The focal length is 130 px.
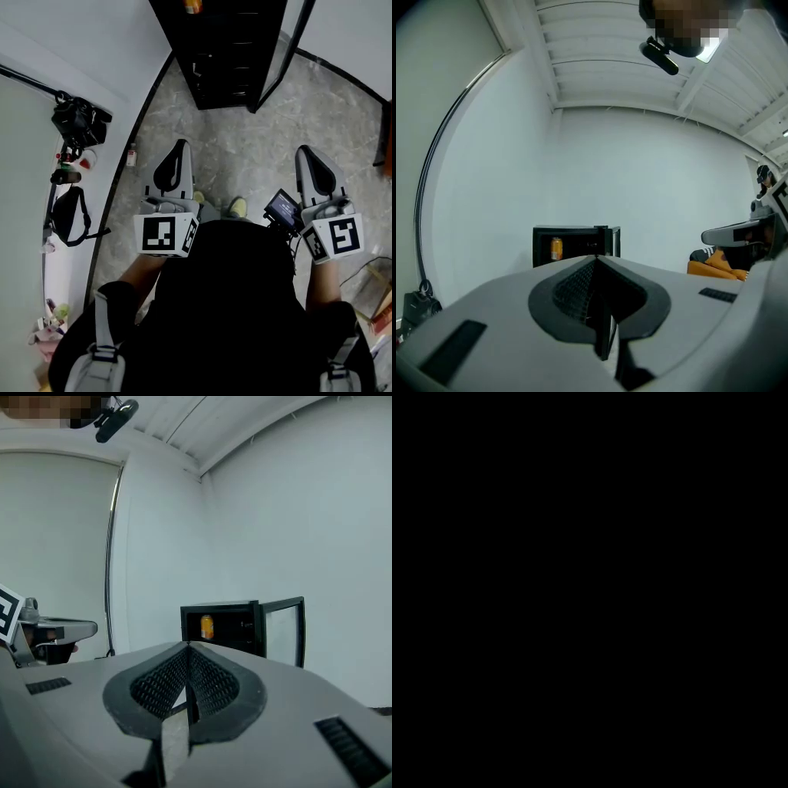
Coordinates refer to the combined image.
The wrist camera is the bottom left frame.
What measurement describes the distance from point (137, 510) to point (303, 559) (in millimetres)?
1425

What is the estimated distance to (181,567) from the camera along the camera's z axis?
3.944 feet

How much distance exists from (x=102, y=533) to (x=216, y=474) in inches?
61.61

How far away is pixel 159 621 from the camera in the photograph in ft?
3.366

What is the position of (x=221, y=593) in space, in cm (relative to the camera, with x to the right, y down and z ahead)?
(28.3, 1.6, 144.1)

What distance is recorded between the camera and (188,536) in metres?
1.285

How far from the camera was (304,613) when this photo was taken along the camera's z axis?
616 mm

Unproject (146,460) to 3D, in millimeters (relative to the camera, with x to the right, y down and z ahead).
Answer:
(-530, -1432, 992)

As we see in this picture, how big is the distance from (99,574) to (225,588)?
121.9 cm

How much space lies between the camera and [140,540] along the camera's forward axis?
0.967 meters

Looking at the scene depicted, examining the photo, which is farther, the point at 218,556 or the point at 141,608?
the point at 218,556

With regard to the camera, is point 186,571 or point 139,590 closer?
point 139,590

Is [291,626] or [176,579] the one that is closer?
[291,626]

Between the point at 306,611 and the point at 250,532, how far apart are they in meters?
0.867

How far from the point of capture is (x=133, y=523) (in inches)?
36.56

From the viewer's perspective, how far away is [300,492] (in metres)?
0.778

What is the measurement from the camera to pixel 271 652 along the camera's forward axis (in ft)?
1.652
